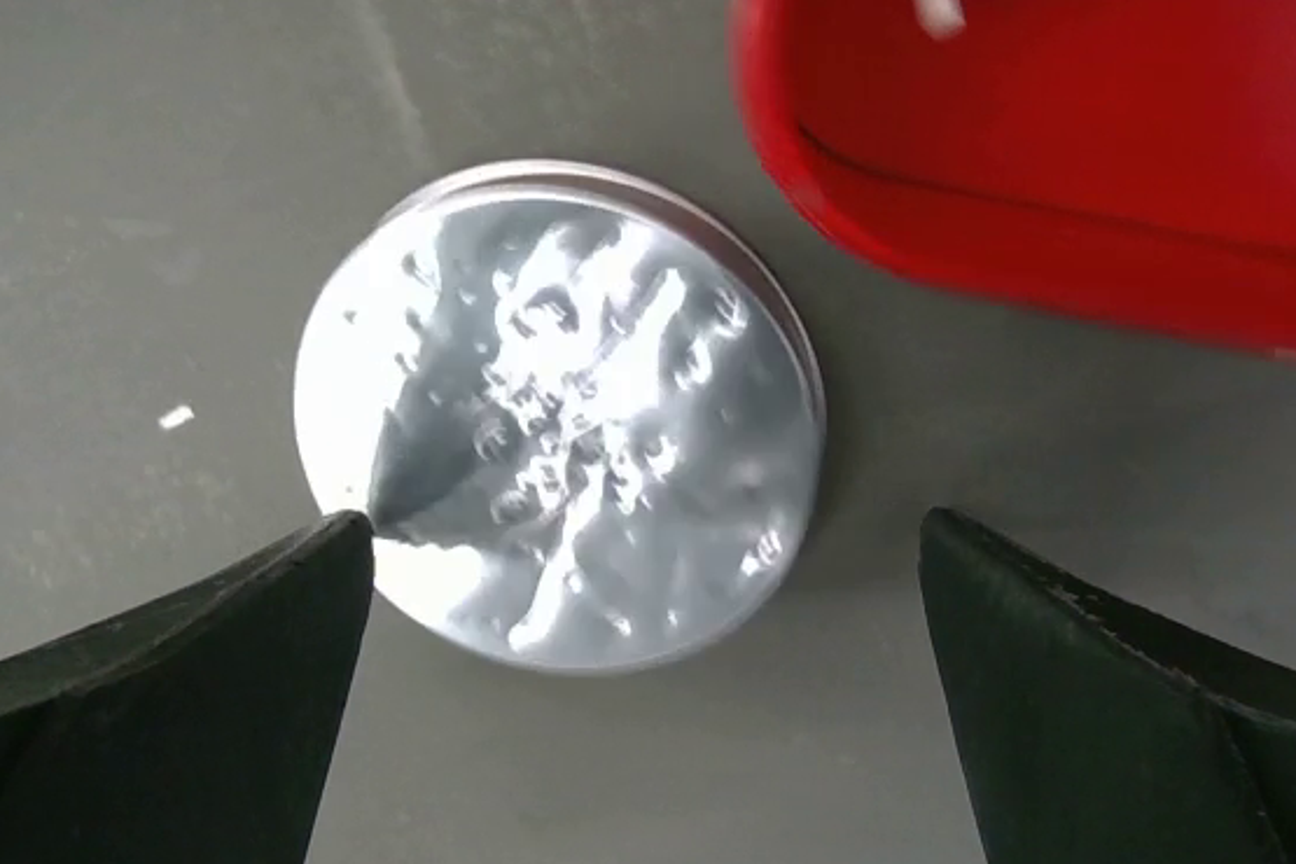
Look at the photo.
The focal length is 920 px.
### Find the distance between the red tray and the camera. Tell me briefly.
Looking through the camera, the red tray is about 12.3 cm away.

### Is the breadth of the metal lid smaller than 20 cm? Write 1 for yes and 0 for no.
1

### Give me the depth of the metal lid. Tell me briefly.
The metal lid is at a depth of 14.1 cm.

